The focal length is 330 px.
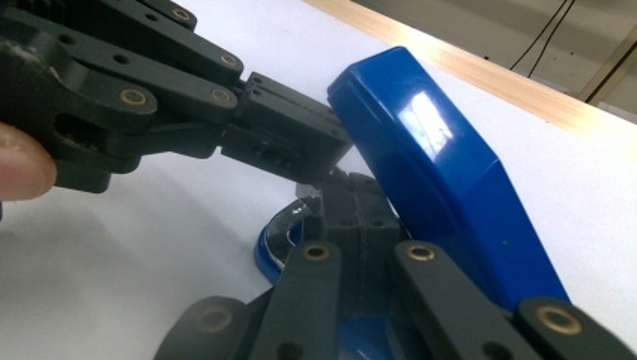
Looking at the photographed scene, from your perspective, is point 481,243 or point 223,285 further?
point 223,285

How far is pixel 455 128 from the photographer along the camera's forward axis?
7.5cm

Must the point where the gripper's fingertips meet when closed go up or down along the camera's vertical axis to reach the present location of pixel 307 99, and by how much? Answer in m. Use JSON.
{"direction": "up", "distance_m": 0.031}

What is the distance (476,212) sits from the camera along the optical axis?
0.071 m

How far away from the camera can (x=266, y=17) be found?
301 millimetres

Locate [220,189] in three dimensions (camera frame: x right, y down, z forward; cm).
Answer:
(-4.9, 0.5, 16.3)

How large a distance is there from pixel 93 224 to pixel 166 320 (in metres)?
0.059

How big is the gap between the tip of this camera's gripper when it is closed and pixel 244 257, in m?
0.056

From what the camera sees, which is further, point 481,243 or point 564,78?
point 564,78

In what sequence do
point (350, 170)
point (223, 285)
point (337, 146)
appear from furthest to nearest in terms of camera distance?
point (350, 170) > point (223, 285) > point (337, 146)

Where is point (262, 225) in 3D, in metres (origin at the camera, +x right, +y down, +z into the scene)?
(-0.026, 0.021, 0.151)

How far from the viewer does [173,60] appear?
0.330 ft

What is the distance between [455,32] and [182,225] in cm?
136.5

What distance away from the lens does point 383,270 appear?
0.233 feet

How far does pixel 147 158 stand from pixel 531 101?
0.305m

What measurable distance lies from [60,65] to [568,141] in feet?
0.867

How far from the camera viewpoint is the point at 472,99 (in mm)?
238

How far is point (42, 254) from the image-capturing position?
133 mm

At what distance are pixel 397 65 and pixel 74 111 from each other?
73 mm

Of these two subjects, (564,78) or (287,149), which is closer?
(287,149)

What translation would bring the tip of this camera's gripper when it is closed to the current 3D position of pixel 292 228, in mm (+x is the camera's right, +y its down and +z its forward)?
(-19, 14, 21)

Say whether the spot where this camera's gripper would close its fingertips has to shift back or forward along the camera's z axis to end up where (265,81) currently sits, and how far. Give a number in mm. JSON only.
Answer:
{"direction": "back", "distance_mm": 17}

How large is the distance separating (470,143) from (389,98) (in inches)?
0.86

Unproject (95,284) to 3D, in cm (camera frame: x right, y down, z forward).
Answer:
(-8.7, 4.1, 12.7)

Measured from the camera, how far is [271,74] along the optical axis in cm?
23.9

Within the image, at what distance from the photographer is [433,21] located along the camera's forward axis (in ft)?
4.151

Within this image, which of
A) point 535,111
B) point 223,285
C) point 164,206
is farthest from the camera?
point 535,111
